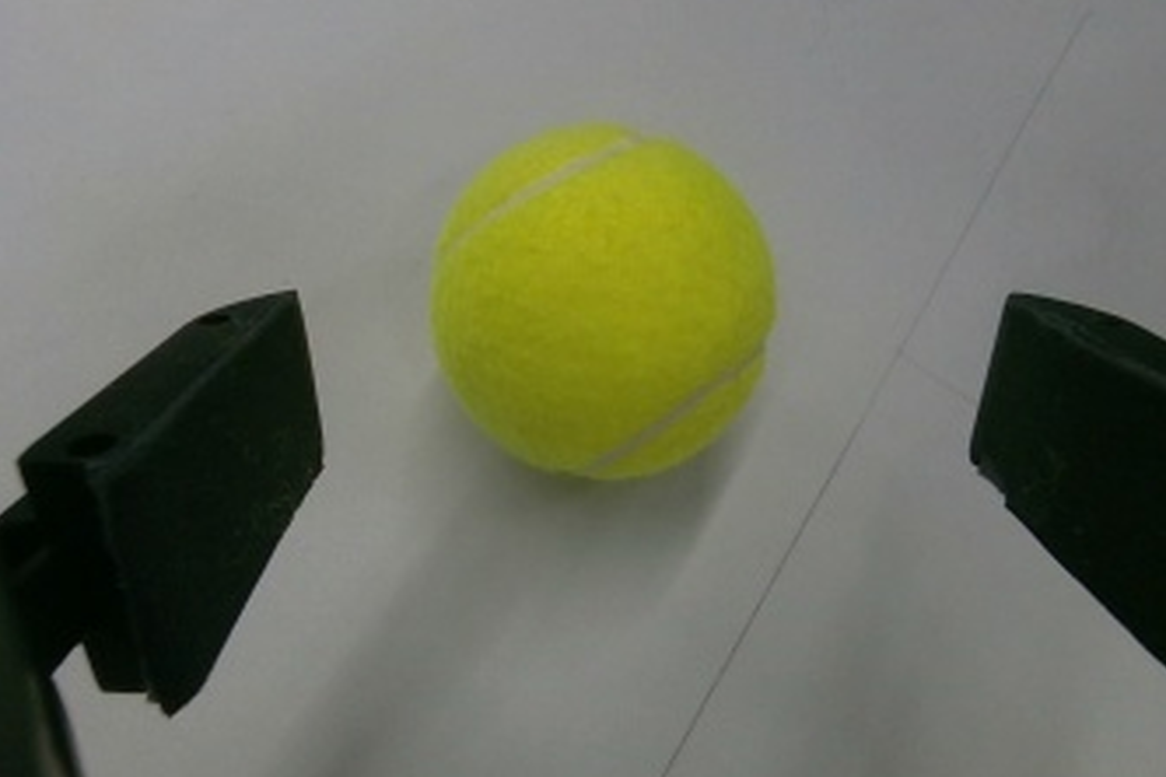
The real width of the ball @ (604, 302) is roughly 6.0 cm.
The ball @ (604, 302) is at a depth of 11.7 cm.
